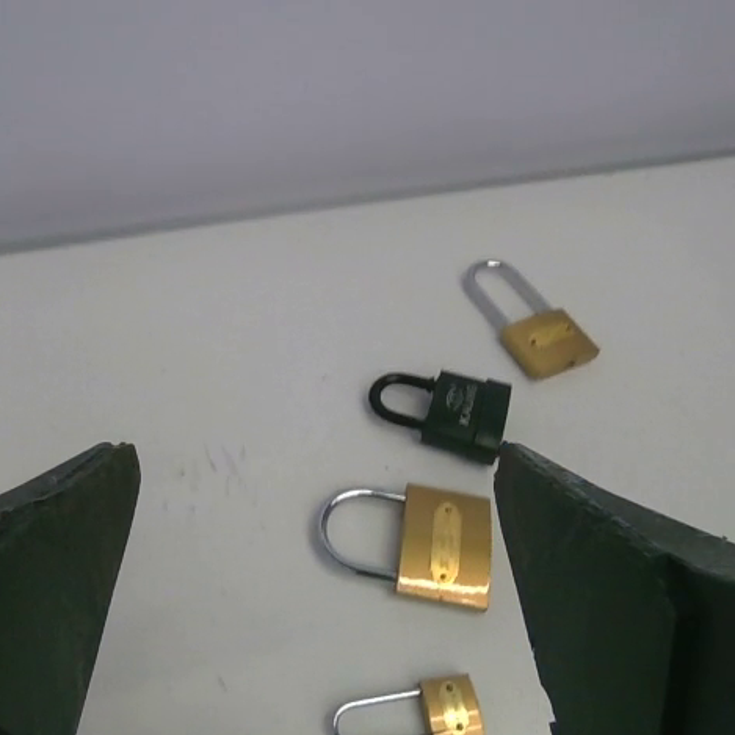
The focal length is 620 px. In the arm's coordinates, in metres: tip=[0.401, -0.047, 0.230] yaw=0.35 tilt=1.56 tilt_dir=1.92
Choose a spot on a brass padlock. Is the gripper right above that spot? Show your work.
Brass padlock: pixel (453, 716)
Going straight down, the gripper lands at: (291, 677)
Offset right in the image ≈ 0.079 m
Offset up in the image ≈ -0.018 m
Image right, in the arm's axes = (cos(yaw), sin(yaw)) = (cos(0.35), sin(0.35)) = (0.939, 0.343)
Image up, in the arm's axes = (-sin(yaw), cos(yaw)) = (-0.343, 0.939)
Move = offset right × image right + offset up × image up = 0.079 × (0.939, 0.343) + (-0.018) × (-0.343, 0.939) = (0.080, 0.010) m
Goal = tip + move = (0.401, -0.047) + (0.080, 0.010) = (0.481, -0.037) m
Length of the move = √(0.080² + 0.010²) = 0.081 m
Lined up (within 0.02 m)? 0.081 ≥ 0.02, so no
